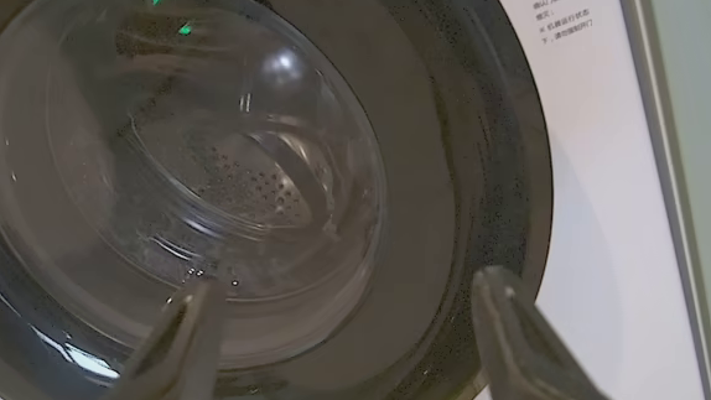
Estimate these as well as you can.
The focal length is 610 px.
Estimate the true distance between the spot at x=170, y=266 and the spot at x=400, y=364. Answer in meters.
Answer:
0.188 m.
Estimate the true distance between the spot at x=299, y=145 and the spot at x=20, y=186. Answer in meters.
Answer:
0.207 m.
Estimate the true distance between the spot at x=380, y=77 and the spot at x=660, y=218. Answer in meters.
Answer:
0.201 m.
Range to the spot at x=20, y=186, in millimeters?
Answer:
430 mm.
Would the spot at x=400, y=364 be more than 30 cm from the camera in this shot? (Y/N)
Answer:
Y.
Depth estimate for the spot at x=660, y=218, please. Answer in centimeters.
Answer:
38.2 cm.
